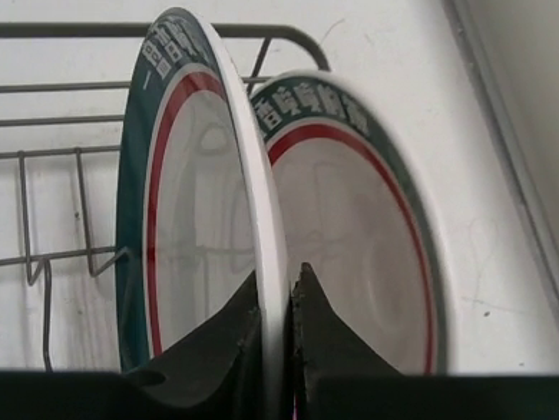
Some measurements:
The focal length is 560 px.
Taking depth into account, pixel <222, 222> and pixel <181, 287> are 4.7 centimetres apart.
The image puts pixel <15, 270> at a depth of 32.6 centimetres.
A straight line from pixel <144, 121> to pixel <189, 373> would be 17.1 centimetres long.
